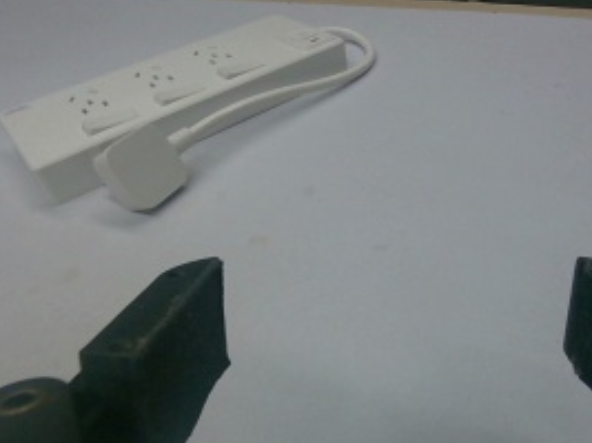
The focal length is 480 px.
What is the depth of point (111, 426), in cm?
6.6
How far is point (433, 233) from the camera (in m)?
0.23
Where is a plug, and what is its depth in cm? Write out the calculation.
Position in the image: (143, 171)
Edge pixels: (108, 191), (174, 149)
Span in the image = √((174 - 108)² + (191 - 149)²) = 78 px
True span ≈ 3.9 cm
Distance from the camera = focal length × true span / span in the image = 480 × 3.9 / 78 = 24.0 cm
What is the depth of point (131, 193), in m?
0.24
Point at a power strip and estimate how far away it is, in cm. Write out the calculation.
Position in the image: (276, 52)
Edge pixels: (24, 159), (341, 45)
Span in the image = √((341 - 24)² + (159 - 45)²) = 337 px
True span ≈ 20.9 cm
Distance from the camera = focal length × true span / span in the image = 480 × 20.9 / 337 = 29.8 cm
